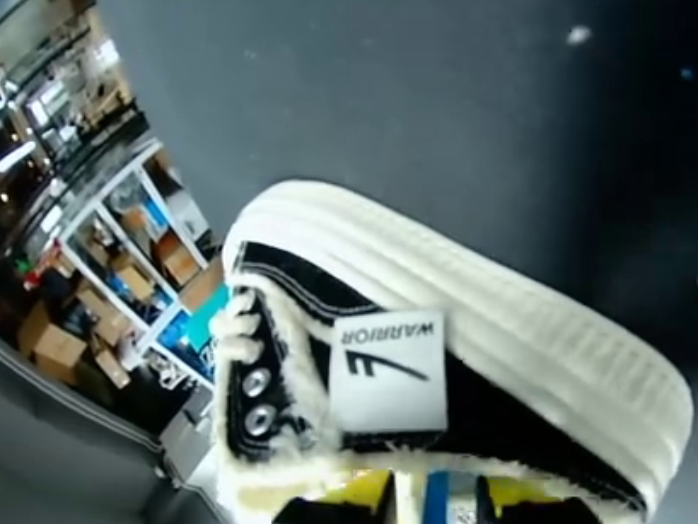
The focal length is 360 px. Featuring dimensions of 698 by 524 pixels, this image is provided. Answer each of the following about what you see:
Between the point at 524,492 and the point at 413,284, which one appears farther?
the point at 413,284

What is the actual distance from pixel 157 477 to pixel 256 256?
4536 millimetres

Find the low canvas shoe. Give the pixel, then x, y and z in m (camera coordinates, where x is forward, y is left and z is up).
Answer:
(459, 366), at (0.093, -0.031, -0.029)

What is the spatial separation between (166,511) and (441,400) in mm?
4478

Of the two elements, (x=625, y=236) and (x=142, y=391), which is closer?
(x=625, y=236)

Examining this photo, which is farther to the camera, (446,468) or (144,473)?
(144,473)

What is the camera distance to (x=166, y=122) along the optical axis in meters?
0.325

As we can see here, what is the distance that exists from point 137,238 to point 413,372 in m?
2.842

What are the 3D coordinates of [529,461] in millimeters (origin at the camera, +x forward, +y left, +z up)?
(69, -43, -48)

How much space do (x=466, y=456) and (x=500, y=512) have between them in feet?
0.059

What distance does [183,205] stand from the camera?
90.53 inches

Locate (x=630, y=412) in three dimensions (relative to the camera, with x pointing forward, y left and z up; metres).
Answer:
(0.064, -0.070, -0.036)

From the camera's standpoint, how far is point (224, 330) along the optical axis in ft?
0.502

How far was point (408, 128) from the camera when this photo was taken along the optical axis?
99 mm

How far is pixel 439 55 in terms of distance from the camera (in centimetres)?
7.4

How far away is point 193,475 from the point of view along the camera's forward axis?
334.4 cm

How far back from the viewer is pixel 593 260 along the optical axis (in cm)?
7.6

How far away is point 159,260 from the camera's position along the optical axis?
8.530 ft
